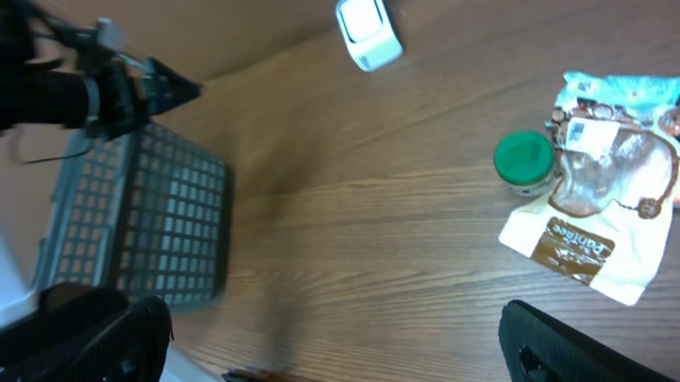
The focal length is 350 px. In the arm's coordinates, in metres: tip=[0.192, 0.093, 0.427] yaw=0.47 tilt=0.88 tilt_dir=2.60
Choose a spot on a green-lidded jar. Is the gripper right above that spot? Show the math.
Green-lidded jar: pixel (523, 160)
Where the gripper would land: (518, 295)
Offset right in the picture ≈ 0.033 m
Offset up in the picture ≈ 0.156 m
Picture right, in the arm's axes = (cos(yaw), sin(yaw)) = (cos(0.47), sin(0.47)) = (0.892, 0.453)
Picture up, in the arm's axes = (-sin(yaw), cos(yaw)) = (-0.453, 0.892)
Move = offset right · picture right + offset up · picture up = 0.033 · (0.892, 0.453) + 0.156 · (-0.453, 0.892) = (-0.041, 0.154) m
New position = tip + move = (0.192, 0.093) + (-0.041, 0.154) = (0.151, 0.247) m
Length of the move = √((-0.041)² + 0.154²) = 0.159 m
Lined up (within 0.02 m)? 0.159 ≥ 0.02, so no
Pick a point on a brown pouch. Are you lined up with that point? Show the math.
Brown pouch: pixel (575, 246)
Where the gripper would land: (518, 295)
Offset right in the picture ≈ 0.071 m
Offset up in the picture ≈ 0.057 m
Picture right, in the arm's axes = (cos(yaw), sin(yaw)) = (cos(0.47), sin(0.47)) = (0.892, 0.453)
Picture up, in the arm's axes = (-sin(yaw), cos(yaw)) = (-0.453, 0.892)
Move = offset right · picture right + offset up · picture up = 0.071 · (0.892, 0.453) + 0.057 · (-0.453, 0.892) = (0.038, 0.083) m
New position = tip + move = (0.192, 0.093) + (0.038, 0.083) = (0.230, 0.176) m
Length of the move = √(0.038² + 0.083²) = 0.091 m
Lined up (within 0.02 m)? 0.091 ≥ 0.02, so no
